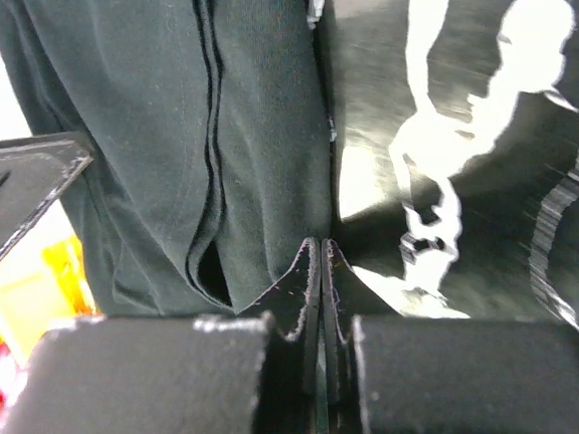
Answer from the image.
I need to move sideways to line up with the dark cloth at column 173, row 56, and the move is 6.0 cm to the left.
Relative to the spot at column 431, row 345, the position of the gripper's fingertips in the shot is higher.
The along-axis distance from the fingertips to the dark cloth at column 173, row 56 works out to 6.6 cm.
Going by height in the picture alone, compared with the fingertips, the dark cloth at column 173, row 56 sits higher.
